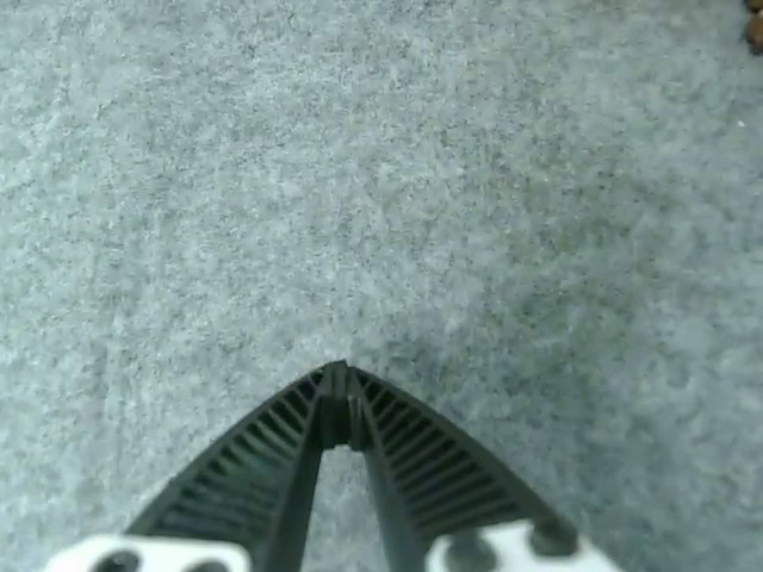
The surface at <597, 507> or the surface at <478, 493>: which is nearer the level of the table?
the surface at <597, 507>
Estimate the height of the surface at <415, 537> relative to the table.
74 millimetres
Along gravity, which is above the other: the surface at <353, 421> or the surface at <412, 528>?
the surface at <412, 528>
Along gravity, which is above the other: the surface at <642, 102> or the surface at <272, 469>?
the surface at <272, 469>
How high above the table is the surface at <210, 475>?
67 millimetres
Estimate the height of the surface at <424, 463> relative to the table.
62 millimetres
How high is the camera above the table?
160 millimetres
